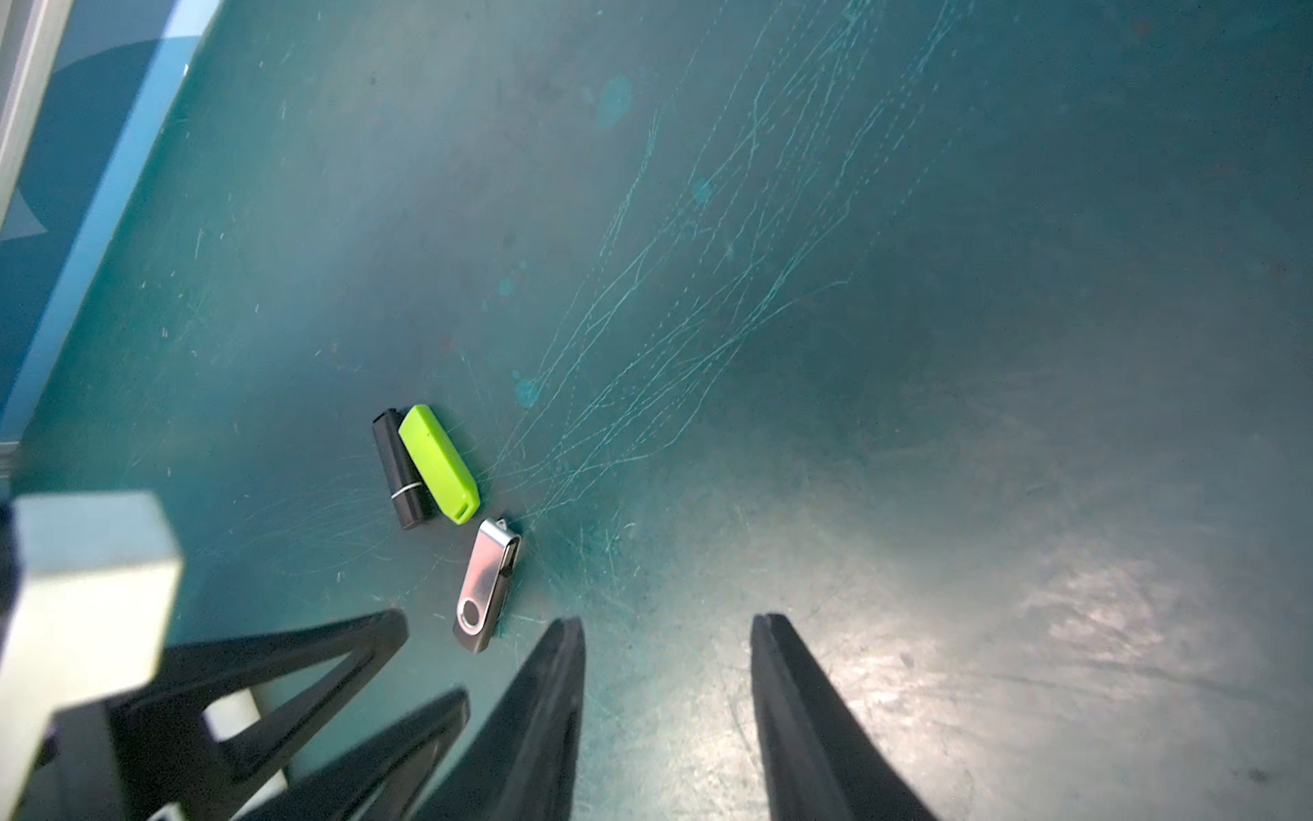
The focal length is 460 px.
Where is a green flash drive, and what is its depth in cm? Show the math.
Pixel: (444, 471)
Endpoints: (408, 411), (470, 516)
Size in the image = sqrt((470 - 408)^2 + (516 - 411)^2) = 122 px
Real size: about 6.0 cm
Depth = focal length * real size / size in the image = 460 * 6.0 / 122 = 22.6 cm
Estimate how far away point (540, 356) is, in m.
0.204
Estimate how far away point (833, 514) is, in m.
0.151
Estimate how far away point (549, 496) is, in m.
0.202
